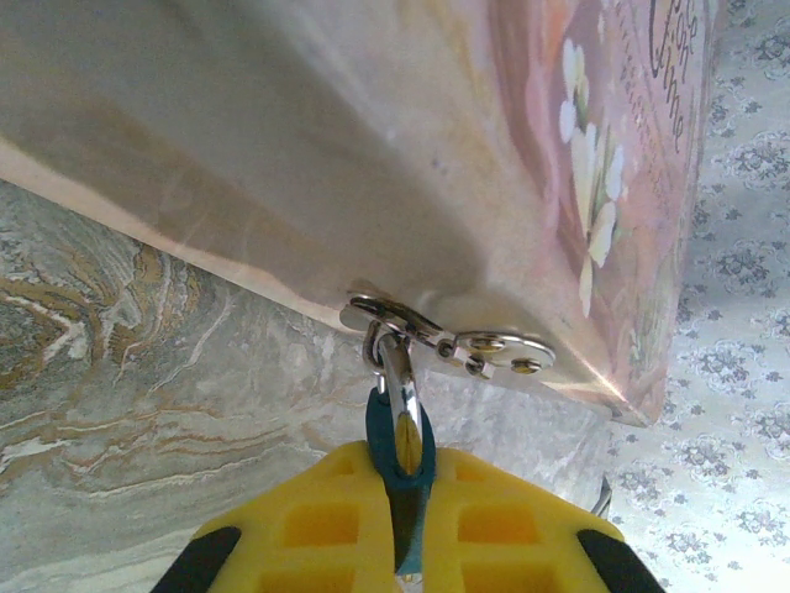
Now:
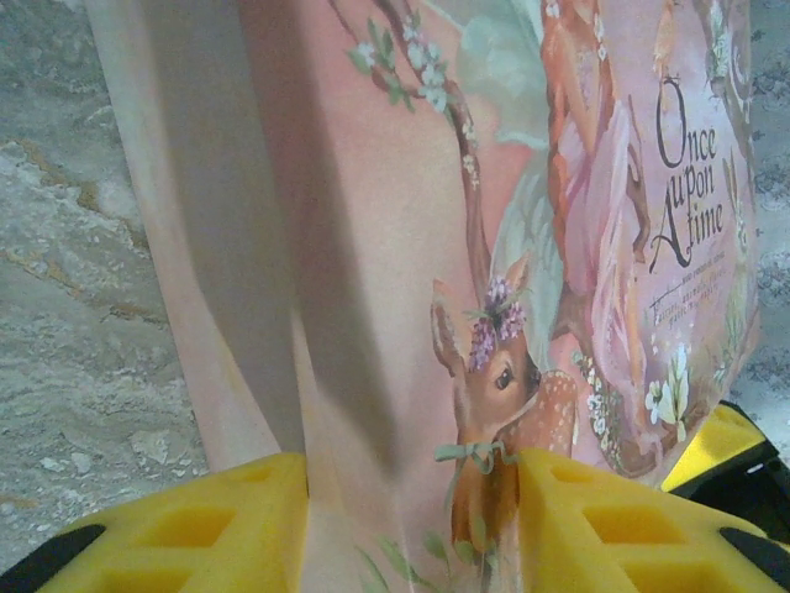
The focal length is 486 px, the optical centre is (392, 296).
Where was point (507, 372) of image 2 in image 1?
out of view
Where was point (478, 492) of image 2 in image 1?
moved
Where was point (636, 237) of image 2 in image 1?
out of view
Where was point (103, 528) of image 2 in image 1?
on the gripper
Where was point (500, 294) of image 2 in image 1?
out of view
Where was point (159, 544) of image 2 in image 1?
on the gripper
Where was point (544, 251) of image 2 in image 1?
out of view
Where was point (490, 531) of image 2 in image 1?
moved
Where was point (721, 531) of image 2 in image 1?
on the gripper
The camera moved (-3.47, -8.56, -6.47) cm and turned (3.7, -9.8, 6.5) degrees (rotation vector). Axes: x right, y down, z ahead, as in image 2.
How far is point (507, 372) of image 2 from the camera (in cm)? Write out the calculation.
Match in image 1: out of view, so can't triangulate
Depth by eye ≈ 8.6 cm
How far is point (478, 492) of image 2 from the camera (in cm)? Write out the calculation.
Match in image 1: it moved, so can't triangulate
Depth by eye ≈ 8.1 cm
